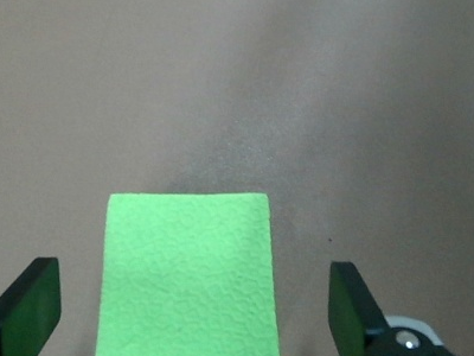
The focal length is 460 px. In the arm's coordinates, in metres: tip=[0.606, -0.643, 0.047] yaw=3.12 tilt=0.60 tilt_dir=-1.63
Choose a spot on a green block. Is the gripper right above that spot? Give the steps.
Green block: at (189, 285)
Going straight down, the gripper lands at: (195, 285)
Gap right in the picture ≈ -0.002 m
Gap up in the picture ≈ -0.001 m
Picture right, in the arm's axes = (cos(yaw), sin(yaw)) = (cos(3.12), sin(3.12)) = (-1.000, 0.022)
Picture up, in the arm's axes = (-sin(yaw), cos(yaw)) = (-0.022, -1.000)
Move = gap right × picture right + gap up × picture up = -0.002 × (-1.000, 0.022) + (-0.001) × (-0.022, -1.000) = (0.002, 0.001) m
Goal = tip + move = (0.606, -0.643) + (0.002, 0.001) = (0.608, -0.642) m
Distance to move = √(0.002² + 0.001²) = 0.002 m
Lined up (within 0.02 m)? 0.002 < 0.02, so yes
